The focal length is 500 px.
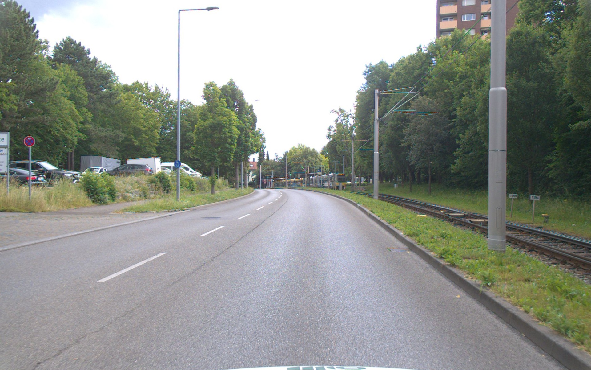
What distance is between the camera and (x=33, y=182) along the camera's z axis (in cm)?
2326

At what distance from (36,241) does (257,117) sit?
177ft

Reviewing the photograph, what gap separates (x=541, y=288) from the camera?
592cm

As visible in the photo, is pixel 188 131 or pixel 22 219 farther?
pixel 188 131

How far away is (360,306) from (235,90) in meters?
45.9

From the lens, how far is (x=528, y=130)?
27227 millimetres

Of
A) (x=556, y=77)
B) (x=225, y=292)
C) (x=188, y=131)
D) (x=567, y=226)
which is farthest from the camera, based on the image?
(x=188, y=131)

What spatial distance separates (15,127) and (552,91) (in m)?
40.7

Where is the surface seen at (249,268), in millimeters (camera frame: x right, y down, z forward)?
(-897, 1448, 8711)

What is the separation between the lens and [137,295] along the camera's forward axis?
6.61m

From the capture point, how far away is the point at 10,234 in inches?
519

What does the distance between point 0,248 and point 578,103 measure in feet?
64.6

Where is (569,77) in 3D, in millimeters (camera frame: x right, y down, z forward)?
(10745, -3970, 19825)

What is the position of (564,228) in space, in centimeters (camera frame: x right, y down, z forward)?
(886, 150, 1671)

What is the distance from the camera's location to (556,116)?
27.1 metres

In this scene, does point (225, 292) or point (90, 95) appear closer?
point (225, 292)

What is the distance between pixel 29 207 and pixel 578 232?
66.7 feet

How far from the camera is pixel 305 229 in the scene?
1539cm

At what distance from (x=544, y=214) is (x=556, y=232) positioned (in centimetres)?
755

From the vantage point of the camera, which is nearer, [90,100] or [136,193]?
[136,193]

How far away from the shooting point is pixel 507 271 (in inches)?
288

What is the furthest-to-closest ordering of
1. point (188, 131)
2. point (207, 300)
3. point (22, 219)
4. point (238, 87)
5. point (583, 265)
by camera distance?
point (188, 131) > point (238, 87) > point (22, 219) > point (583, 265) > point (207, 300)

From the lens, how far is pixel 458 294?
683cm
